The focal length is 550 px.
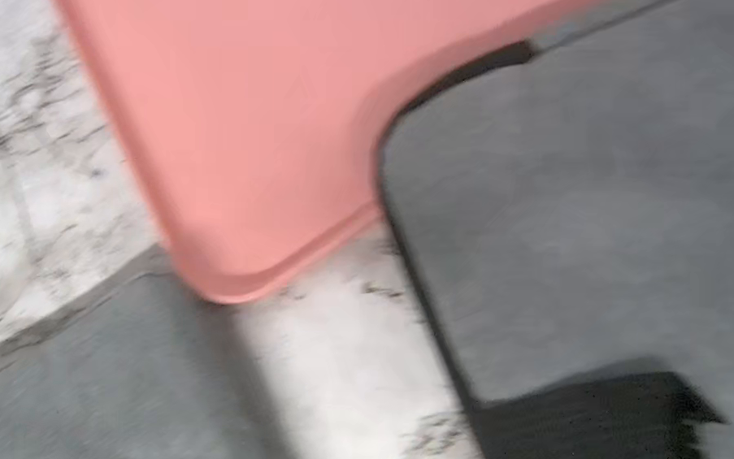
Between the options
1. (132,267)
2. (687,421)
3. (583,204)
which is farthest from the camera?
(132,267)

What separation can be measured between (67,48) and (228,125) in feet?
0.411

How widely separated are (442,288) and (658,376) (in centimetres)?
7.3

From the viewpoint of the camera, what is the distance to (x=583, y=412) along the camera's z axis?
0.547ft

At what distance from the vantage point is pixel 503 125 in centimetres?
20.8

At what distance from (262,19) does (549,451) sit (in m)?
0.235

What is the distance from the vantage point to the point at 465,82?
0.729 ft

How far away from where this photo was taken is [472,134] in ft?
0.688

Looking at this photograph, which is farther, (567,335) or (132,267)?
(132,267)

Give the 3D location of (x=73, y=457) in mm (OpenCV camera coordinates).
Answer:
(-118, 86, 208)

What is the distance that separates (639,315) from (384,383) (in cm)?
10.0

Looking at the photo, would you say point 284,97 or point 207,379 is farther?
point 284,97

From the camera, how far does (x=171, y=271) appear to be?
0.253 meters

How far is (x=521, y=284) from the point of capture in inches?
7.24

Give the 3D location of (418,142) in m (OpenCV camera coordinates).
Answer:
(0.019, -0.029, 0.214)

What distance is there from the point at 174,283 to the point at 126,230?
5.8 cm

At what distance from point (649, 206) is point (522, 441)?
0.083 m

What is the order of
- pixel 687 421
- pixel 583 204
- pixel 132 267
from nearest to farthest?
pixel 687 421 < pixel 583 204 < pixel 132 267

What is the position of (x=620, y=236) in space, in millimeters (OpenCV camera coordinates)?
(84, 3, 182)

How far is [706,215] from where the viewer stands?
0.585 feet

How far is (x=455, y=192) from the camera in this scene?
202mm

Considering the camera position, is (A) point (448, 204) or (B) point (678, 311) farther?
(A) point (448, 204)

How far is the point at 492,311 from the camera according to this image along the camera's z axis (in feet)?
0.603
